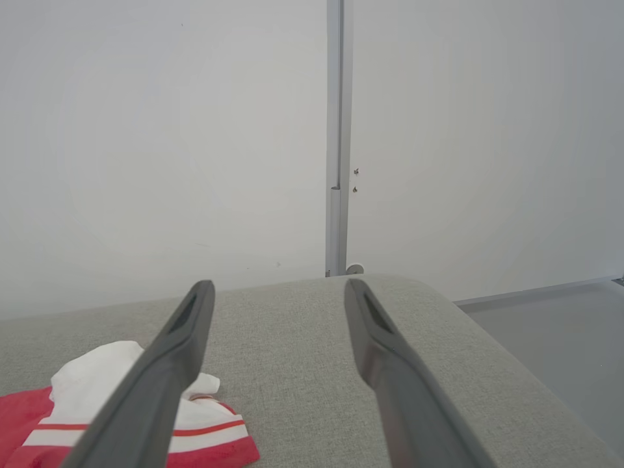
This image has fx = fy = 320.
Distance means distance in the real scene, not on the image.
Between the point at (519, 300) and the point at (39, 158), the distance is 127.6 centimetres.
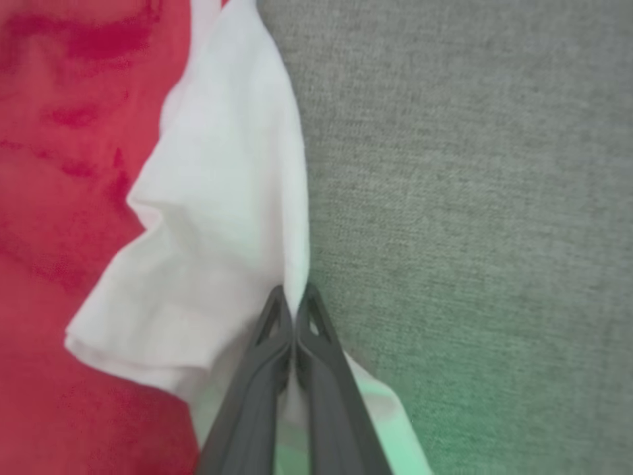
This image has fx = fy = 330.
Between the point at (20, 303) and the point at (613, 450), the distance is 18.0 centimetres.
